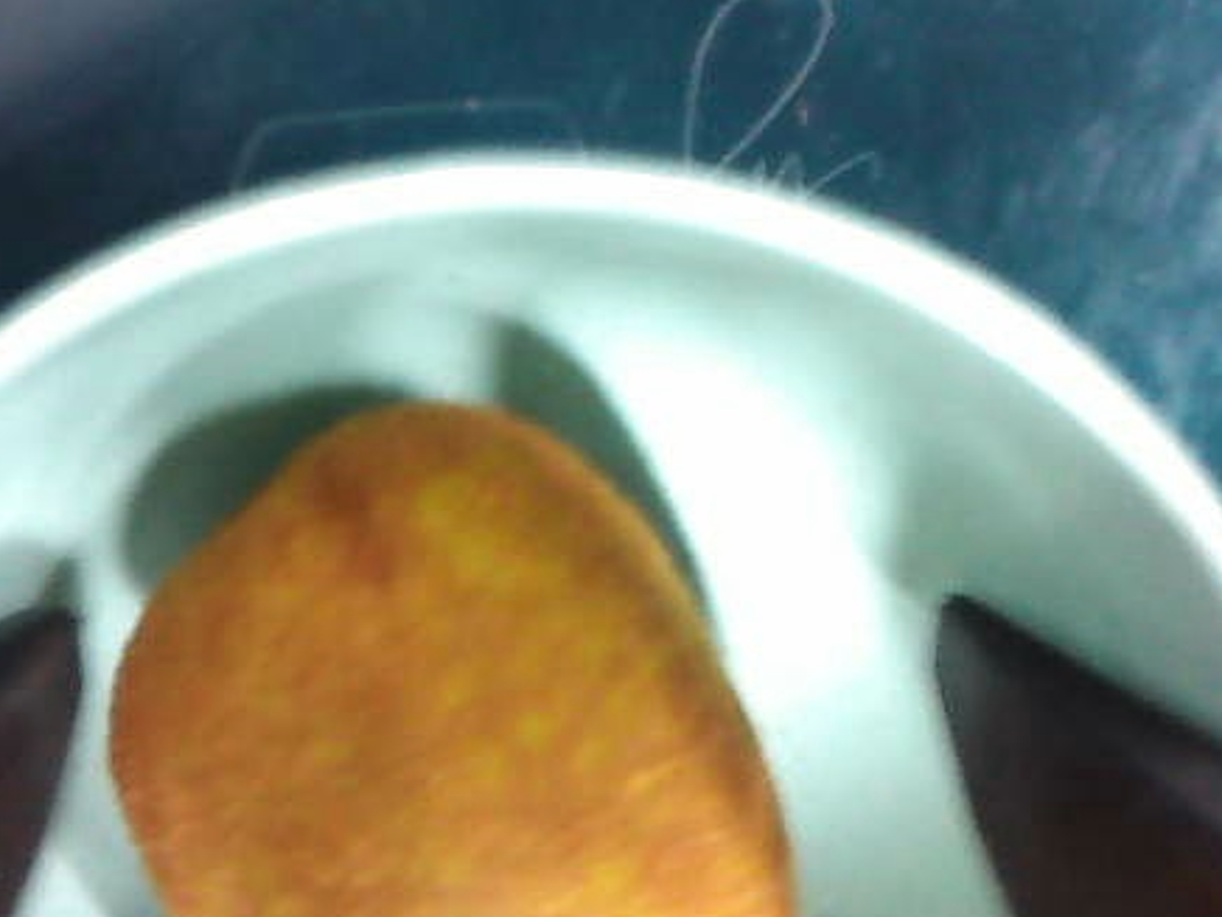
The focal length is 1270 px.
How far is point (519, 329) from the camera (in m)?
0.146
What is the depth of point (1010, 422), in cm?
11.6
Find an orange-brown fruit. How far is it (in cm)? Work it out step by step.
Position in the image: (438, 710)
Opposite edges: (113, 702), (738, 702)
Size in pixels = 738 - 113 = 625 px
Real size ≈ 5.7 cm
Distance = focal length × real size / size in pixels = 1270 × 5.7 / 625 = 11.6 cm
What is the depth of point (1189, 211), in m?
0.154
